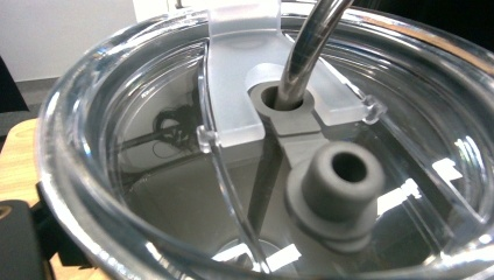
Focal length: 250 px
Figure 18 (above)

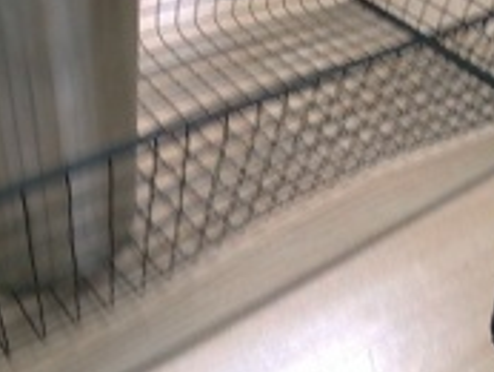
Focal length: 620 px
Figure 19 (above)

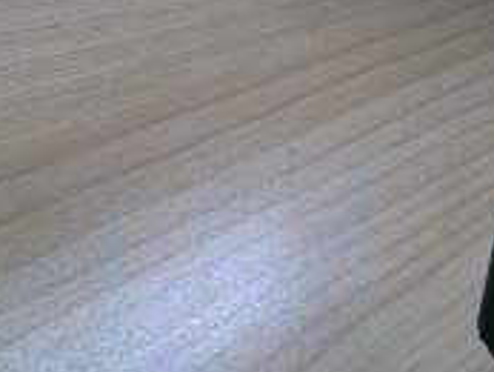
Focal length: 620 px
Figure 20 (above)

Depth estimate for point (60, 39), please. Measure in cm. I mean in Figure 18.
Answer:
142
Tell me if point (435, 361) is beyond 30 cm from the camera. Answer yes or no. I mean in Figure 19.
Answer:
No
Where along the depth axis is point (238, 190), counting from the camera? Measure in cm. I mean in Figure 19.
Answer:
28
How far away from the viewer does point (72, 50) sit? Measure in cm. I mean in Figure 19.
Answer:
17
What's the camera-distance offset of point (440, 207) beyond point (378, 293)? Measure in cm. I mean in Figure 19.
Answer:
4
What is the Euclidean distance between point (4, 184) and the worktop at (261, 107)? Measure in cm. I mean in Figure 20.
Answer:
8
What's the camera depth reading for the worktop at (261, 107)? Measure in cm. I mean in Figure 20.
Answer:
19
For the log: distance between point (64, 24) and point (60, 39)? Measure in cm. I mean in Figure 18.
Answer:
9
